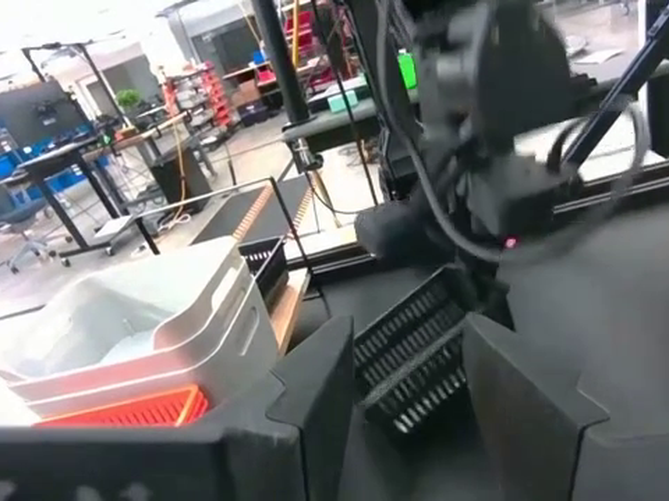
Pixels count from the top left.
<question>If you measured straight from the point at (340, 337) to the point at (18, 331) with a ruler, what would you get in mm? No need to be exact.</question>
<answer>426</answer>
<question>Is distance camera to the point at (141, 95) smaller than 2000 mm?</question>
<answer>No</answer>
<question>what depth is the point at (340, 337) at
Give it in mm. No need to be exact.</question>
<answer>90</answer>
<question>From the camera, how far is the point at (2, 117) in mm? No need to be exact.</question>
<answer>3489</answer>
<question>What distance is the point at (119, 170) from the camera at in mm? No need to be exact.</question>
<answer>4277</answer>
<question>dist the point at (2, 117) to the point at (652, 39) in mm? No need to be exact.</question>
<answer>4176</answer>
